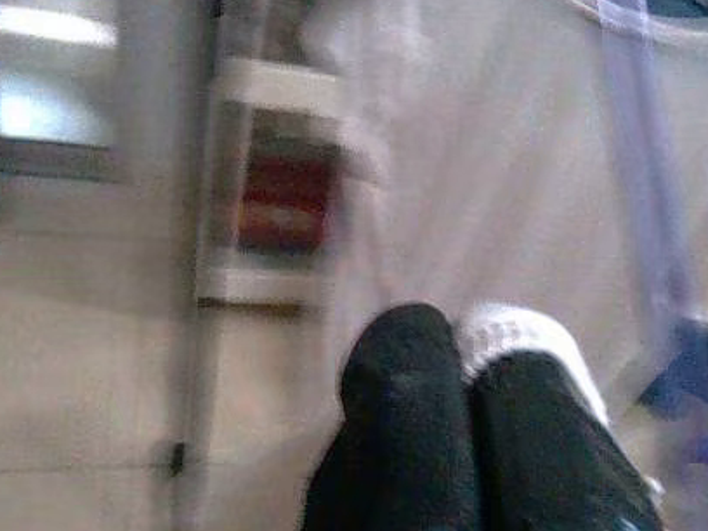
how far away is the surface at column 603, row 275 from the camera in this shot
Measure in meters.
Answer:
0.601 m or so.
Looking at this photo, is the surface at column 460, row 276 farther from the camera than the surface at column 441, row 410?
Answer:
yes
Which one is farther, camera-wise: the surface at column 439, row 217 or the surface at column 222, row 33?
Answer:
the surface at column 439, row 217
